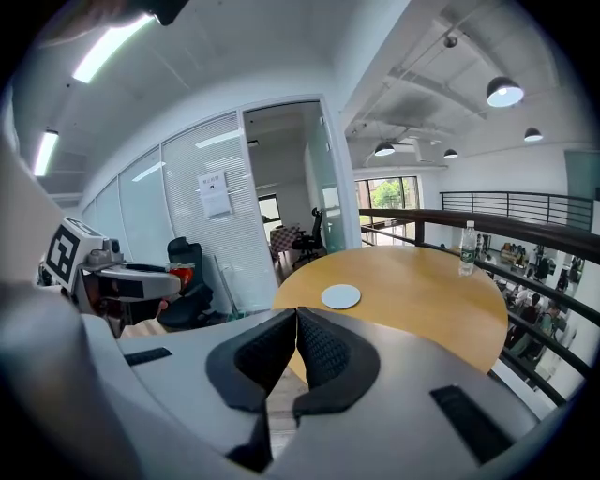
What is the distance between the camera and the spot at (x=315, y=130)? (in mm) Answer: Approximately 1688 millimeters.
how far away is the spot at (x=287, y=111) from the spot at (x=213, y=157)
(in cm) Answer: Approximately 262.2 centimeters.
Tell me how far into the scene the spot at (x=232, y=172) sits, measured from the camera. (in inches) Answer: Approximately 52.8 inches.
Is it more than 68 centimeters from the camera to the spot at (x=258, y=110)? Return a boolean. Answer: True
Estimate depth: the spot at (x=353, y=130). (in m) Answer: Approximately 3.533 meters.
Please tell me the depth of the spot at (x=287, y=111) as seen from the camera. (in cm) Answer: Approximately 268.6 centimeters.
